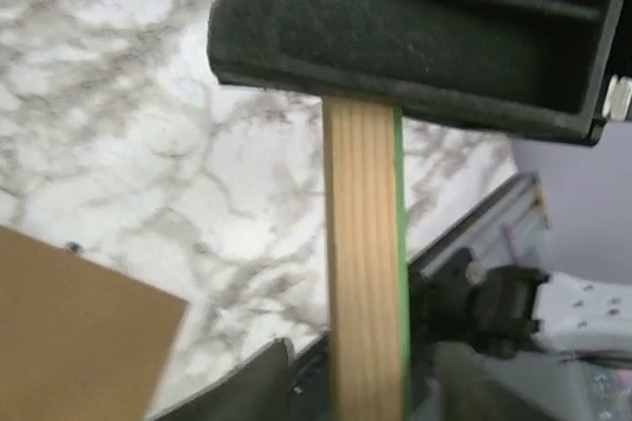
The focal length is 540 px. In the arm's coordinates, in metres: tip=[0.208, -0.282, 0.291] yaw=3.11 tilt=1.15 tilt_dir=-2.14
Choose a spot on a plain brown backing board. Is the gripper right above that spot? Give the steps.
Plain brown backing board: pixel (63, 346)
Going straight down, the gripper lands at: (45, 327)
Offset right in the picture ≈ 0.010 m
Offset up in the picture ≈ -0.013 m
Picture right, in the arm's axes = (cos(yaw), sin(yaw)) = (cos(3.11), sin(3.11)) = (-1.000, 0.032)
Picture up, in the arm's axes = (-sin(yaw), cos(yaw)) = (-0.032, -1.000)
Move = offset right * picture right + offset up * picture up = 0.010 * (-1.000, 0.032) + (-0.013) * (-0.032, -1.000) = (-0.010, 0.013) m
Target = tip + move = (0.208, -0.282) + (-0.010, 0.013) = (0.198, -0.269) m
Distance to move = sqrt((-0.010)^2 + 0.013^2) = 0.016 m
Lined up (within 0.02 m)? 0.016 < 0.02, so yes
